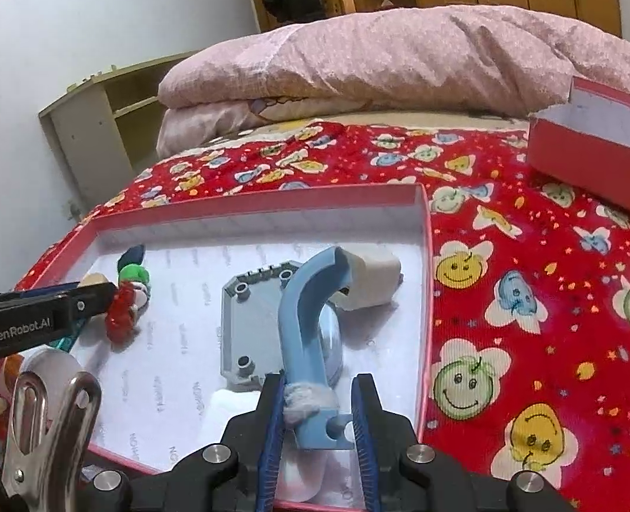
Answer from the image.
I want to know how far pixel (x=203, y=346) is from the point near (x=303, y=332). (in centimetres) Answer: 8.3 centimeters or so.
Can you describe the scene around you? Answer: You are facing a bed, with an open, shallow box lying on a bright, patterned cover. Inside the box are a curved blue piece, a grey plastic part, some white pieces and a small colorful figure. Folded pink bedding and a pale cabinet are in the background.
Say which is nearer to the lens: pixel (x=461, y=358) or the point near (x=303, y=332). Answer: That would be the point near (x=303, y=332).
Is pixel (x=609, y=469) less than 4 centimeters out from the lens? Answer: no
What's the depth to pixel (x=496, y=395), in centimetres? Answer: The depth is 12.9 centimeters.
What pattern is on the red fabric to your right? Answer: Smiling cartoon flowers
